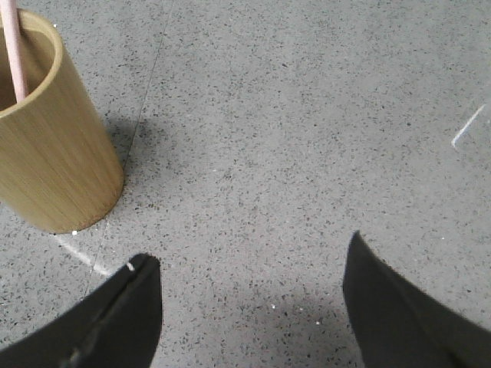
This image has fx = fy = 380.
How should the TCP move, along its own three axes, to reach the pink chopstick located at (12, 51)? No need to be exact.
Using the gripper's own axes, the move from the fingertips to the pink chopstick located at (12, 51) is 13 centimeters to the left, 6 centimeters up and 12 centimeters forward.
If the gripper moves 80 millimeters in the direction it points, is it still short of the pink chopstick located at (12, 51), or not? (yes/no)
yes
